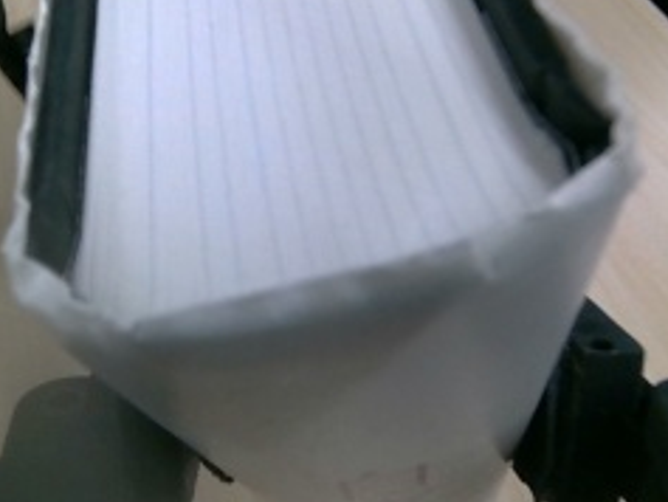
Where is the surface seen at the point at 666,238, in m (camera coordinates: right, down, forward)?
(0.179, -0.007, 0.340)

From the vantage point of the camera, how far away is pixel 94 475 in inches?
2.22

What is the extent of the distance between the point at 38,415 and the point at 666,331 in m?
0.306

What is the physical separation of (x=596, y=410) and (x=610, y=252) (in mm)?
271

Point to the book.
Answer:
[322,173]

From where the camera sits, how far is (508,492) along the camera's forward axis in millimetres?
240

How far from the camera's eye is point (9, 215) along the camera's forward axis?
0.260 metres

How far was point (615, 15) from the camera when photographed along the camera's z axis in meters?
0.461

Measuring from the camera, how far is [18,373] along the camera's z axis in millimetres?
223

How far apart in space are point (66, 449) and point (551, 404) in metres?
0.059

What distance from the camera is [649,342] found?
29.7 centimetres

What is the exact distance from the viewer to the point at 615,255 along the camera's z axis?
0.324m

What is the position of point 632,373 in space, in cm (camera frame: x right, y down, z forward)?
(3.6, 1.5, 7.6)

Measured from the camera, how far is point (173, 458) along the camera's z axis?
7.3cm
